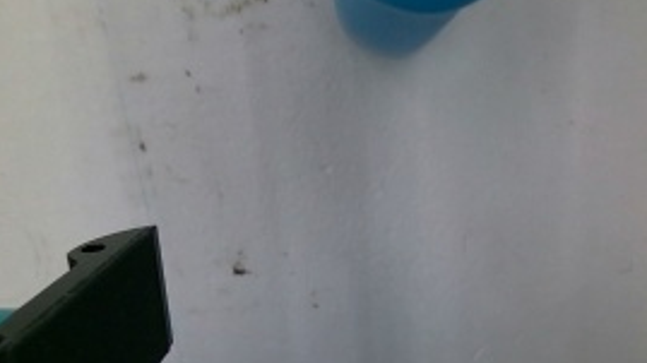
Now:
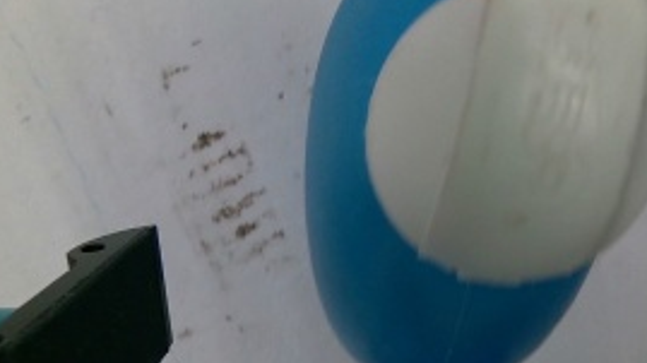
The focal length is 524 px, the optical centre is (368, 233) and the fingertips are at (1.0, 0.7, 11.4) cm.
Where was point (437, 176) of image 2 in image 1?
out of view
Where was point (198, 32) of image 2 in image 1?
out of view
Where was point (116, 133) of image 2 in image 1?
out of view
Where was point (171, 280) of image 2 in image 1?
[139, 15]
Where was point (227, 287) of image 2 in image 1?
[195, 38]
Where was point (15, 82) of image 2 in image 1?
out of view
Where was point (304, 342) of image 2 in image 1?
[258, 121]
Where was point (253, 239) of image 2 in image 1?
out of view
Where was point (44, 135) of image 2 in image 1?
out of view
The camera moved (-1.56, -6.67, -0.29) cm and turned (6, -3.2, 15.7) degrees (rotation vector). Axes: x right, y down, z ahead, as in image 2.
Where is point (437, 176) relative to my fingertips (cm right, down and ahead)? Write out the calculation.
Same point in image 1: out of view, so can't triangulate
Estimated depth ≈ 11.9 cm
Right of the camera = (x - centre x) · depth / focal length = (437 - 368) · 11.9 / 524 = 1.6 cm
Down from the camera = (y - centre y) · depth / focal length = (176 - 233) · 11.9 / 524 = -1.3 cm
Offset = (right, down, depth) - fingertips = (1.6, -1.3, 11.9) - (1.0, 0.7, 11.4) = (0.6, -2.0, 0.5) cm
If I closed now, would that point be between the fingertips? maybe
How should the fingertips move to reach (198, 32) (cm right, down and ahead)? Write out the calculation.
Same point in image 1: out of view, so can't triangulate
Estimated depth ≈ 23.7 cm
Right of the camera = (x - centre x) · depth / focal length = (198 - 368) · 23.7 / 524 = -7.7 cm
Down from the camera = (y - centre y) · depth / focal length = (32 - 233) · 23.7 / 524 = -9.1 cm
Offset = (right, down, depth) - fingertips = (-7.7, -9.1, 23.7) - (1.0, 0.7, 11.4) = (-8.7, -9.8, 12.3) cm
If I closed now, would that point be between the fingertips? no
